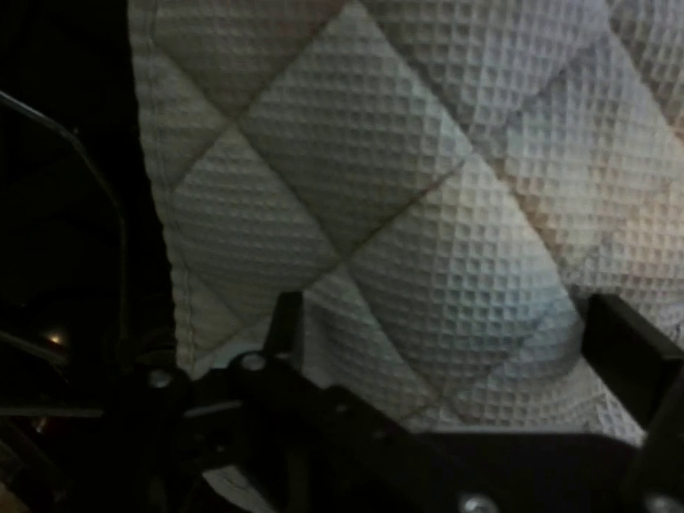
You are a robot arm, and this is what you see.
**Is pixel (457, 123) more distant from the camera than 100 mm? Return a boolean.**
true

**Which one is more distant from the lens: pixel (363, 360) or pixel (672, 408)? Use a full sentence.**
Depth comparison of pixel (363, 360) and pixel (672, 408): the farther is pixel (363, 360).

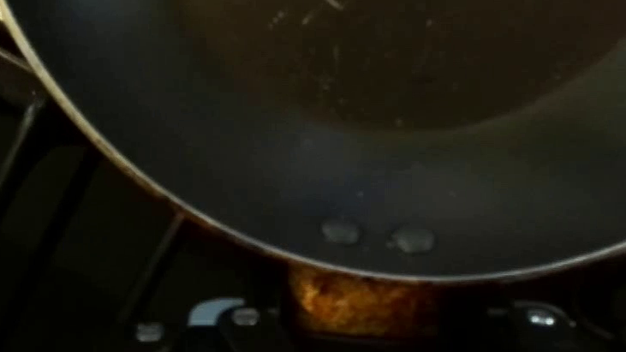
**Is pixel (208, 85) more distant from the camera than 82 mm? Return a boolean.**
true

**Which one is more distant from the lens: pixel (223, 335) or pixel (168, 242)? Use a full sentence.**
Depth comparison of pixel (223, 335) and pixel (168, 242): the farther is pixel (168, 242).

